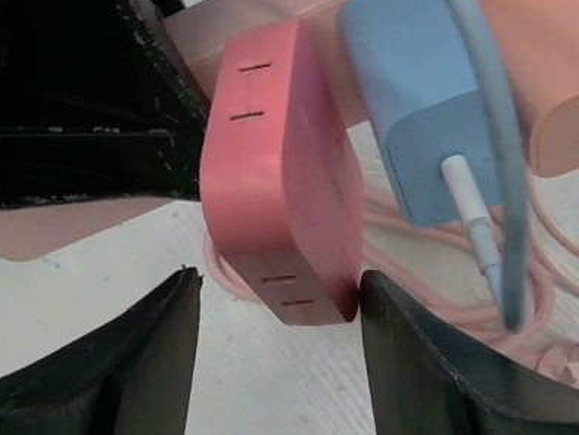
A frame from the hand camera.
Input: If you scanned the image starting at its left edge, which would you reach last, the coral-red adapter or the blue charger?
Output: The blue charger
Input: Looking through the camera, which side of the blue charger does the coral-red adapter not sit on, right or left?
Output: Right
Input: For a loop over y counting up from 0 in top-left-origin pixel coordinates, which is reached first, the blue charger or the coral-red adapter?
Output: The blue charger
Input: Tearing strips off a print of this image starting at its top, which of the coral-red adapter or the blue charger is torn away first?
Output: The blue charger
